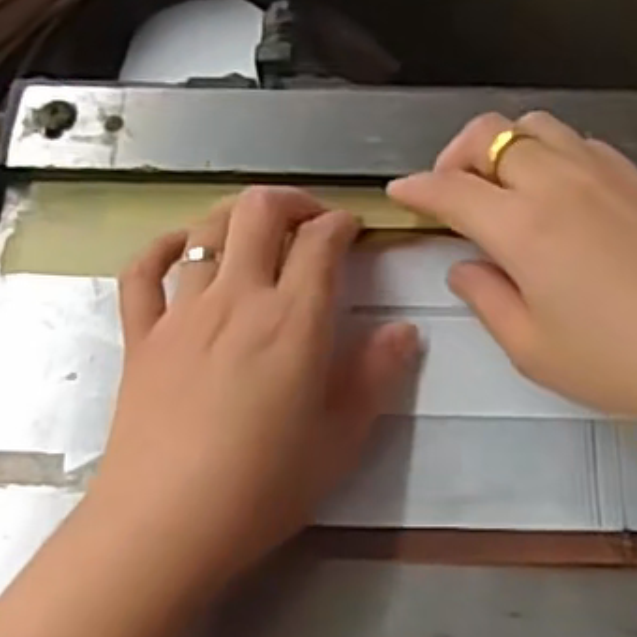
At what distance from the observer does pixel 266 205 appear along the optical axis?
353 mm

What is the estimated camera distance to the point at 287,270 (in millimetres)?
349

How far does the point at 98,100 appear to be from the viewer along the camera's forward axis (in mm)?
416

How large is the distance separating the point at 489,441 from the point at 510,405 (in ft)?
0.046

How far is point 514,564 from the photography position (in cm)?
34.9

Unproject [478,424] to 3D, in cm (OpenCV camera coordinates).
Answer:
(5.3, 3.4, 37.1)

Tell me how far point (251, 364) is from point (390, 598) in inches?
3.37

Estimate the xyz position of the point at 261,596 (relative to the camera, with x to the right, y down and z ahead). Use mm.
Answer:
(-17, 85, 360)

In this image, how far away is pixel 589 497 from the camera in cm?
35.4

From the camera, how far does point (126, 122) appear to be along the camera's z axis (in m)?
0.413

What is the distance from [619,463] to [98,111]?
22.6 centimetres

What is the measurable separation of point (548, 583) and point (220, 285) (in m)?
0.135

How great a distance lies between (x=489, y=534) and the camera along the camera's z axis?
355 millimetres

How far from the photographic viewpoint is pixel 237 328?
33.6cm

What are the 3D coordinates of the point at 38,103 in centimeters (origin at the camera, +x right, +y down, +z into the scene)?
(-10.6, -8.2, 41.8)

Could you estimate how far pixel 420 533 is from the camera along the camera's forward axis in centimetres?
35.8
